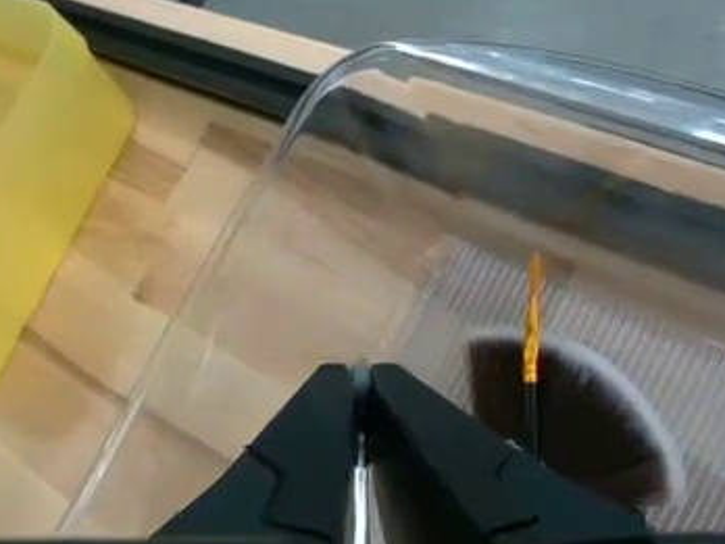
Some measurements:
Prompt: Compute the depth of the fan brush at (561, 415) in camera coordinates.
(1) 0.104 metres
(2) 0.214 metres
Response: 2

Prompt: Which is nearer to the camera, would you say: the point at (405, 178) or the point at (109, 21)?
(1) the point at (109, 21)
(2) the point at (405, 178)
Response: 2

Prompt: distance camera the point at (388, 417)
(1) 0.089 metres
(2) 0.171 metres
Response: 1

Prompt: Seen from the camera, which is farther off, the point at (394, 424) or the point at (721, 405)?
(1) the point at (394, 424)
(2) the point at (721, 405)
Response: 2

